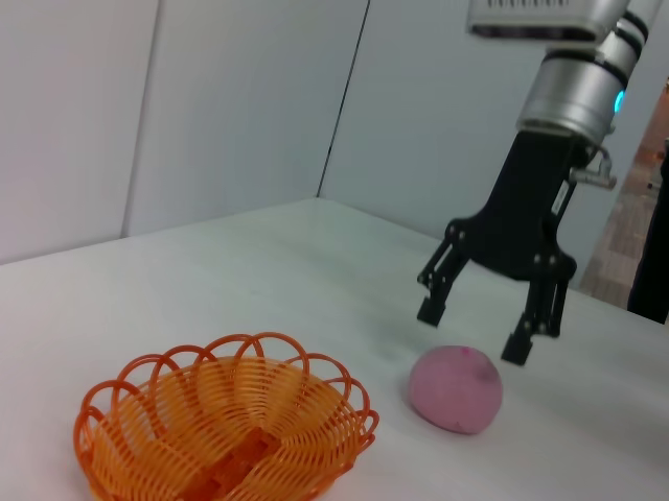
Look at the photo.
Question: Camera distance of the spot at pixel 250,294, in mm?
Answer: I'd say 544mm.

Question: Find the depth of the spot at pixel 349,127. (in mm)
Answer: 893mm.

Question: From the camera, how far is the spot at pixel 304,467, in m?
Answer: Its depth is about 0.33m.

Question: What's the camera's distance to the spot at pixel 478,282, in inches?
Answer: Somewhere near 29in.

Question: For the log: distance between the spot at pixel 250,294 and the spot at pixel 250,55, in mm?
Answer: Roughly 265mm.

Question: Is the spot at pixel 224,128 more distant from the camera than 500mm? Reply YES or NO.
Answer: YES

